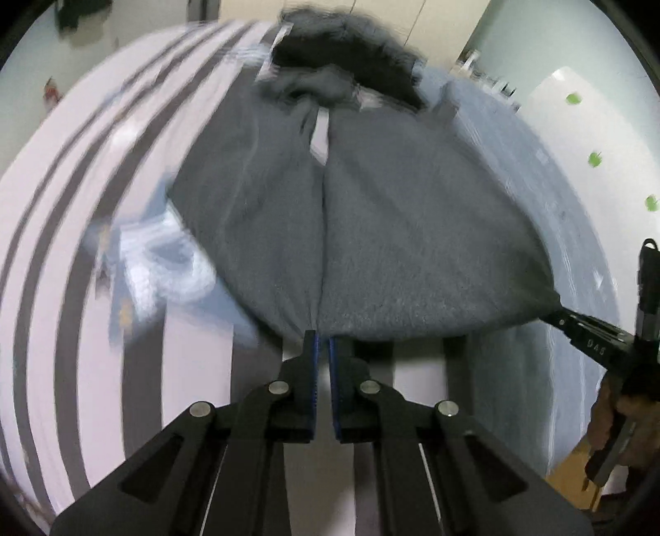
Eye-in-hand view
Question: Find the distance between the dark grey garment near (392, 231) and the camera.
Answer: roughly 20.4 cm

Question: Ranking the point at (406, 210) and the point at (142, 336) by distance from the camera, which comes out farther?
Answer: the point at (406, 210)

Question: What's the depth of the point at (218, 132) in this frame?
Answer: roughly 25.4 cm

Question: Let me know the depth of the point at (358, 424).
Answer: roughly 6.5 cm

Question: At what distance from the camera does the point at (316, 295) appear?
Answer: roughly 17.8 cm

